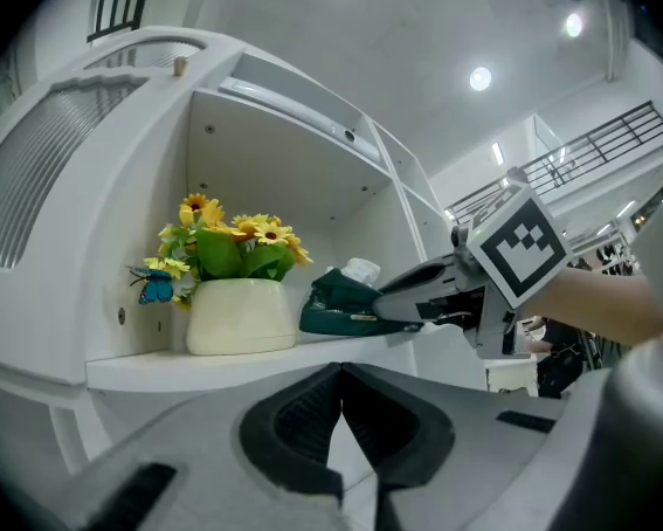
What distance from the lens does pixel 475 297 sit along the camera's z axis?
133 mm

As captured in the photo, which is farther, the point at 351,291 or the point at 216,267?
the point at 351,291

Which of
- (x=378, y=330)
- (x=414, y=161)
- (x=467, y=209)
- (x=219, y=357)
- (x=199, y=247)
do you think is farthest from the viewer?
(x=467, y=209)

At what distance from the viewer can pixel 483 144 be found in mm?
3056

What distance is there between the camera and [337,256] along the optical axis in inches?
19.77

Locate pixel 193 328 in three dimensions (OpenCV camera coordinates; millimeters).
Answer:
(-138, 60, 144)

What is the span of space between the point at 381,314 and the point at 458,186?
5.18 metres

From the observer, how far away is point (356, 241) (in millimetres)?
444

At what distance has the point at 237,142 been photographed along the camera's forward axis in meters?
0.24

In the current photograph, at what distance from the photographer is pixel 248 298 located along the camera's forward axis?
169 mm

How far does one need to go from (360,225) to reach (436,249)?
0.30 m

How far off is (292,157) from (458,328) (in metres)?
0.64

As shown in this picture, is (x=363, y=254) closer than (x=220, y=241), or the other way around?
(x=220, y=241)

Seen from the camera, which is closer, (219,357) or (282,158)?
(219,357)

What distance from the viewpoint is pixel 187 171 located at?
25.5 cm

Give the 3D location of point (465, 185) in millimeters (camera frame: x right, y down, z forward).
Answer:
(3330, -2074, 3573)

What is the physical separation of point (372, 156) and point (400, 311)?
32.1 cm

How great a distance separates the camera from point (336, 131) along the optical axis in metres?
0.28

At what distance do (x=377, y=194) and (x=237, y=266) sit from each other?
0.35 meters

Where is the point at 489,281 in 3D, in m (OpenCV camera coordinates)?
(0.124, 0.011, 0.109)

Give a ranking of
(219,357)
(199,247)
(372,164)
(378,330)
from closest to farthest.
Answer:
(219,357)
(199,247)
(378,330)
(372,164)

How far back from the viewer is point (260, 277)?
0.629 ft

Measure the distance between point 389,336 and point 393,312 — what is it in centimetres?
3.3
